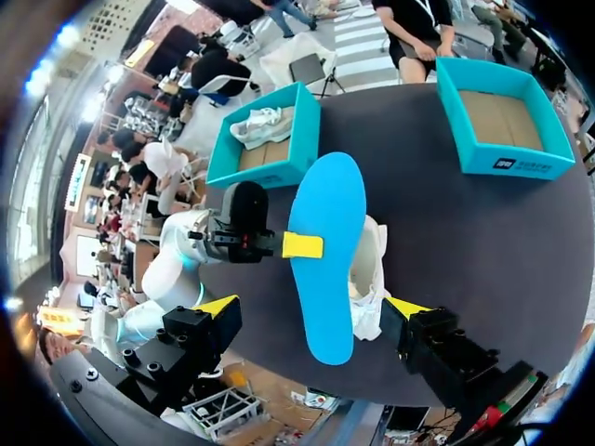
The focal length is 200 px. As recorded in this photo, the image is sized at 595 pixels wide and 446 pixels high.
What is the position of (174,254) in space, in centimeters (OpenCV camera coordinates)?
(-25.9, 4.8, 30.3)

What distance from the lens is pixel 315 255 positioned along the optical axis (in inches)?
7.81

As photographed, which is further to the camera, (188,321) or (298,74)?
(298,74)

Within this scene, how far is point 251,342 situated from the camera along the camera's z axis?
1.963 feet

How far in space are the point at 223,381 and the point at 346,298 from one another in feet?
8.631

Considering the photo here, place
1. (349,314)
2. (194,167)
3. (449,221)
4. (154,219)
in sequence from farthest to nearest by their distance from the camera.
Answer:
(194,167)
(154,219)
(449,221)
(349,314)

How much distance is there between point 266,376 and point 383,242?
5.918ft

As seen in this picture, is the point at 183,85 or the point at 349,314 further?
the point at 183,85

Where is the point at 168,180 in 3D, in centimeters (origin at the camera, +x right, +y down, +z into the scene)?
(-154.9, -52.2, 167.2)

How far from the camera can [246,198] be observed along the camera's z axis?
253 millimetres

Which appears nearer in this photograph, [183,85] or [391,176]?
[391,176]

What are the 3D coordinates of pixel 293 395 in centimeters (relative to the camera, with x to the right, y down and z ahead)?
(-16.0, 149.0, 127.3)

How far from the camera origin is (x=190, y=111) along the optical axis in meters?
3.159

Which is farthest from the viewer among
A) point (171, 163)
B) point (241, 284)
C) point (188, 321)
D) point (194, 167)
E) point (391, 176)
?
point (194, 167)

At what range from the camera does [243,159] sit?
2.393 ft

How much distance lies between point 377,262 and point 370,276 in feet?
0.125

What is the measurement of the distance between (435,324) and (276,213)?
22.85 inches

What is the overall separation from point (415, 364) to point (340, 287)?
134mm

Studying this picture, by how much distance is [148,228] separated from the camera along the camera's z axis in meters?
1.956

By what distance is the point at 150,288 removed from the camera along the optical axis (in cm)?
24.9

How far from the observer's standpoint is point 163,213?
1782 millimetres

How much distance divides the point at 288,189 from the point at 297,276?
42.9cm

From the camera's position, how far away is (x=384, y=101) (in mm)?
483
